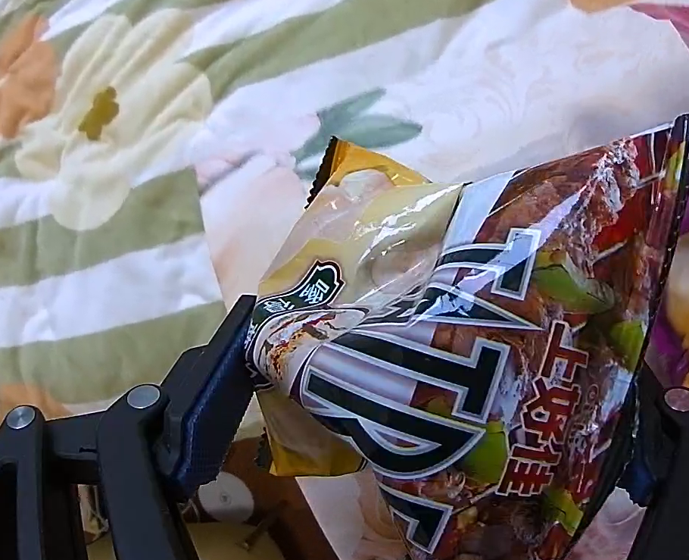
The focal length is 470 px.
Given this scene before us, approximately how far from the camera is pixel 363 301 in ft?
0.301

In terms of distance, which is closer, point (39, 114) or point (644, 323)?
point (644, 323)

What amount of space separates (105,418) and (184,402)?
0.016 m

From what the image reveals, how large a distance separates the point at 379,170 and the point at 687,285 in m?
0.115

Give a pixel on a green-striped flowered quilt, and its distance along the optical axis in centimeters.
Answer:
(173, 10), 46.0 centimeters

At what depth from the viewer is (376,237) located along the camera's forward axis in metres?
0.102

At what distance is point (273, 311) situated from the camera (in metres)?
0.102

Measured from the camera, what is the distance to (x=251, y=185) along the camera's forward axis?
0.747ft

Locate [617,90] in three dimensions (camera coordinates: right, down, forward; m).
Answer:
(0.147, -0.098, 0.204)

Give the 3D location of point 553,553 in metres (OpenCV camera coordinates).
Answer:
(0.034, 0.052, 0.068)

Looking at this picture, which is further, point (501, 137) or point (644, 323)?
point (501, 137)

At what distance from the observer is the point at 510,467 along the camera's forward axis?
0.228 feet

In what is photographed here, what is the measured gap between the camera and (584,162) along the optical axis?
0.262 feet

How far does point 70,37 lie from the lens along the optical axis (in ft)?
1.590

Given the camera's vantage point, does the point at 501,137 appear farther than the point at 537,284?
Yes

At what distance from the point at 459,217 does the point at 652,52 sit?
0.226m

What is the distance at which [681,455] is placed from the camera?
0.057 metres

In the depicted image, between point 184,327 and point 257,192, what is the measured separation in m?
0.258
